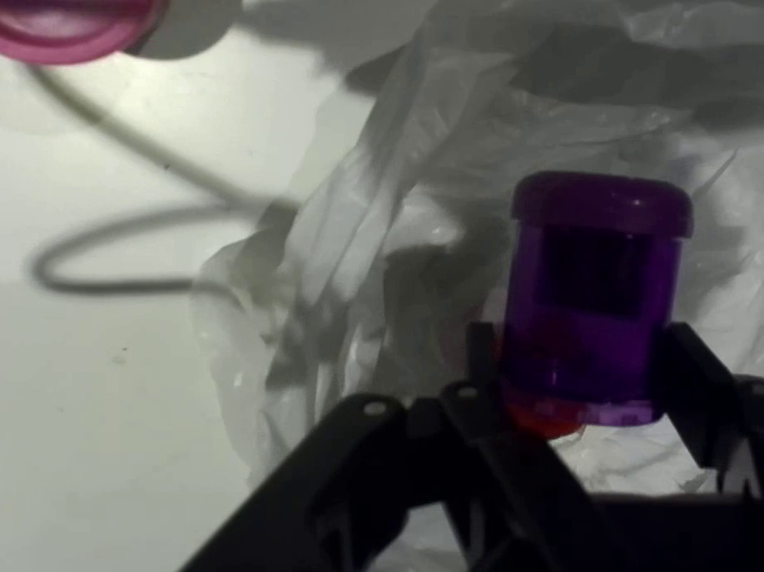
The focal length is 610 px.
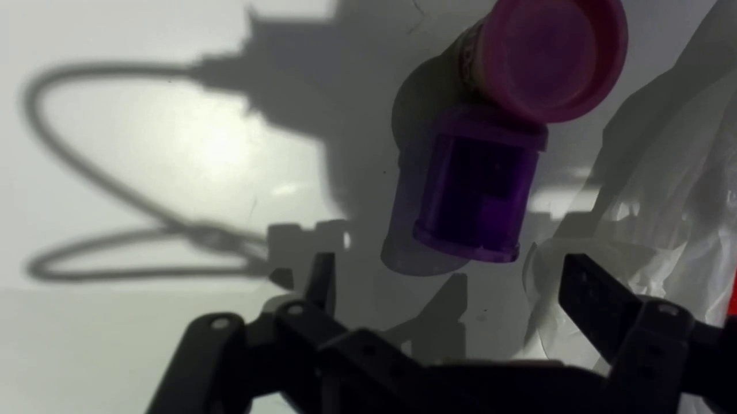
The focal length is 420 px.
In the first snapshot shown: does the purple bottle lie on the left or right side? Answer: Right
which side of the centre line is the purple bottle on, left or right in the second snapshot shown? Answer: Right
